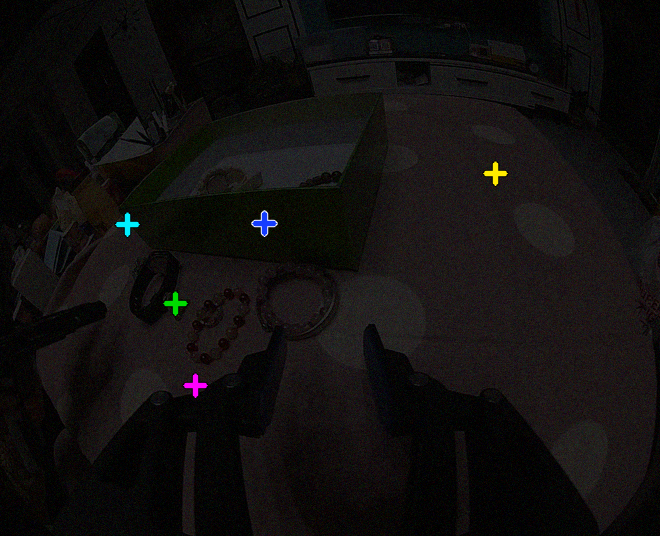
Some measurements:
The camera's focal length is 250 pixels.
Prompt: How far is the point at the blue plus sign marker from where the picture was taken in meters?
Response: Approx. 0.170 m

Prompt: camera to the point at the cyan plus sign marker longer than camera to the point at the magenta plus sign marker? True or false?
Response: True

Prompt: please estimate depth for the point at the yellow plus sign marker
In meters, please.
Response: Approx. 0.225 m

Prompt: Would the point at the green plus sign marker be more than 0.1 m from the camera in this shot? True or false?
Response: True

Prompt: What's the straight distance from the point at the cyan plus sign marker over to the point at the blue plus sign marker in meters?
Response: Approx. 0.360 m

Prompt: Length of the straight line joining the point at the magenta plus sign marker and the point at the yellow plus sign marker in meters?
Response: Approx. 0.353 m

